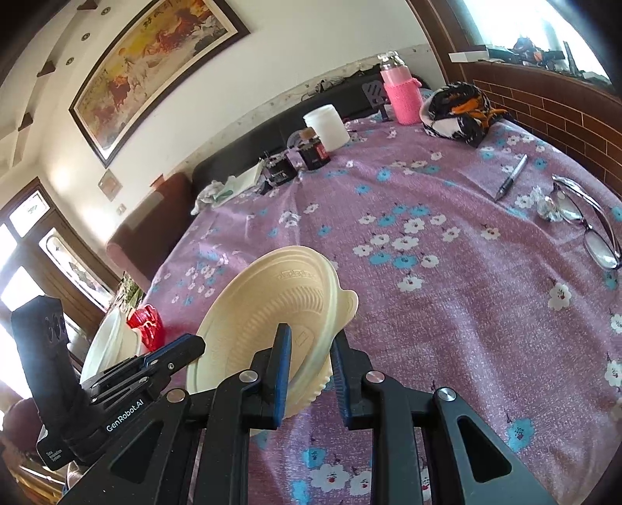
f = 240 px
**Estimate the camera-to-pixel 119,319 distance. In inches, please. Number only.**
9.5

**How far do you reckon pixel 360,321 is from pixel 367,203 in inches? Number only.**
7.2

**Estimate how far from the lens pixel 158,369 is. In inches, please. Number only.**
5.3

